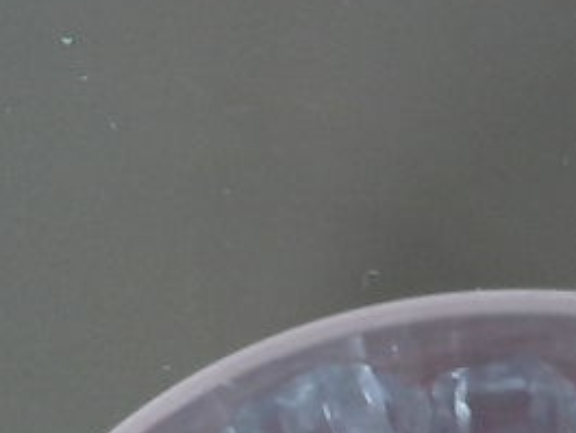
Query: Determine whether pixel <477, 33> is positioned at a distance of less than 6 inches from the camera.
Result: No.
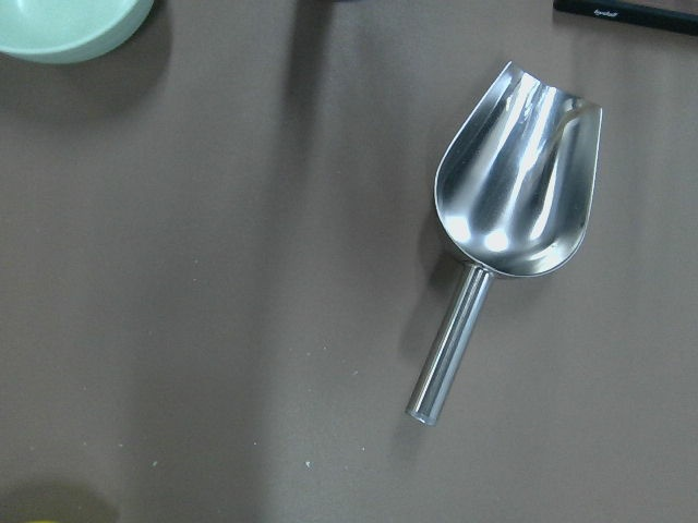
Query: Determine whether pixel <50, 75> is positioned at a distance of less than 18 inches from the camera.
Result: Yes.
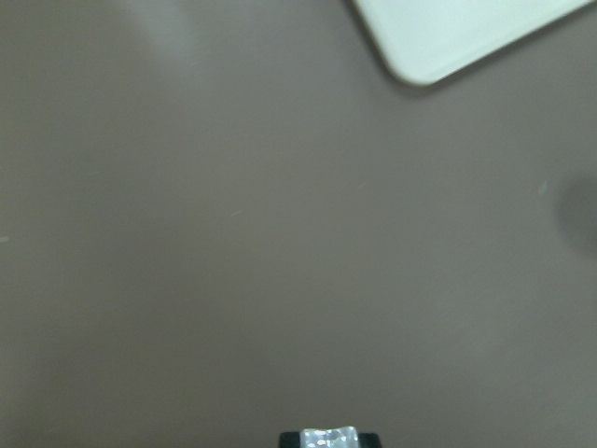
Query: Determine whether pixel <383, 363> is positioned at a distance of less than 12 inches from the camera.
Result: No.
